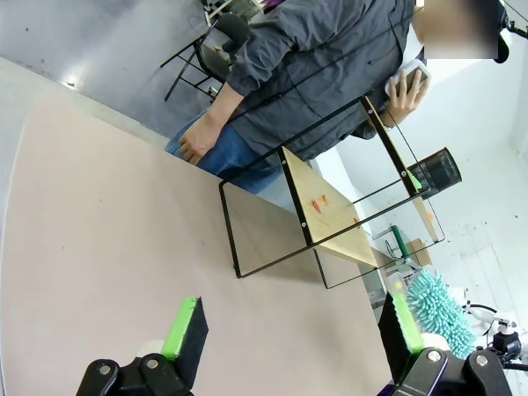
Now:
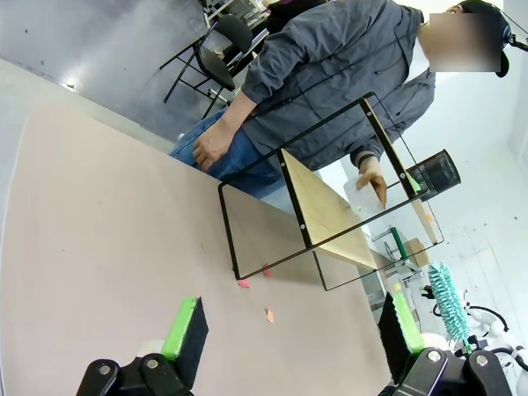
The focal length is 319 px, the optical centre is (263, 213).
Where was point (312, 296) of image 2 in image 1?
[313, 294]
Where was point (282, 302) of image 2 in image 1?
[283, 300]
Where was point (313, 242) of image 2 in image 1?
[314, 240]
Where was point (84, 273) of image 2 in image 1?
[84, 270]
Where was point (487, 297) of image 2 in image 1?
[487, 296]
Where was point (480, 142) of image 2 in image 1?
[481, 140]
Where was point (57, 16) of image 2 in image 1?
[58, 14]
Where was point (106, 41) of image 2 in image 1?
[106, 40]
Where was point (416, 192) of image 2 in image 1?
[417, 190]
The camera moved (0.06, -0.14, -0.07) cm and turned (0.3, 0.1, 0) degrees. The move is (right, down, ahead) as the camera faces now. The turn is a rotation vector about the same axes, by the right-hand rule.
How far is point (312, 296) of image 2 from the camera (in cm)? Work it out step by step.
Same point in image 1: (313, 294)
Lens distortion: small
Without the rotation = (313, 294) rotated by (-0.3, -0.1, 0) degrees = (312, 296)
Disparity in x = 312 − 312 = 0 px, too small to triangulate
Depth by eye ≈ 79.9 cm
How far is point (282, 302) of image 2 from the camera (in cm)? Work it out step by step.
Same point in image 1: (283, 300)
Lens distortion: small
Without the rotation = (283, 300) rotated by (-0.3, -0.1, 0) degrees = (282, 302)
Disparity in x = 282 − 282 = 0 px, too small to triangulate
Depth by eye ≈ 66.3 cm
